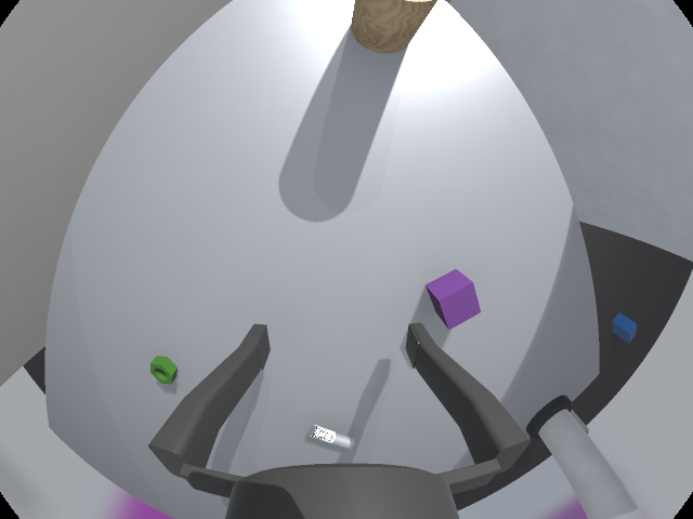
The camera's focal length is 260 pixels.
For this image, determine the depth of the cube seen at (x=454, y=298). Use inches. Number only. 6.5
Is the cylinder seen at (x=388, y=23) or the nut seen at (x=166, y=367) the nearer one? cylinder
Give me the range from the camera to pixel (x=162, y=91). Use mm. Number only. 132
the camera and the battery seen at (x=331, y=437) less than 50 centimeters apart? yes
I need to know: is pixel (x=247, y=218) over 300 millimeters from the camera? no
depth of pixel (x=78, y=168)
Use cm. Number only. 28.8
